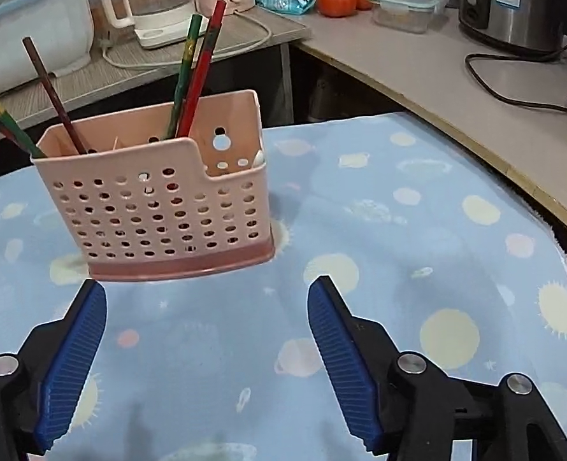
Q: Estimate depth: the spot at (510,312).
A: about 12.1 in
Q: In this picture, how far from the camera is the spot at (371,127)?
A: about 20.8 in
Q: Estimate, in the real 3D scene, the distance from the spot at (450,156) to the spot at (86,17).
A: about 25.1 in
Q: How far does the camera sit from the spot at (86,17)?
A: about 22.4 in
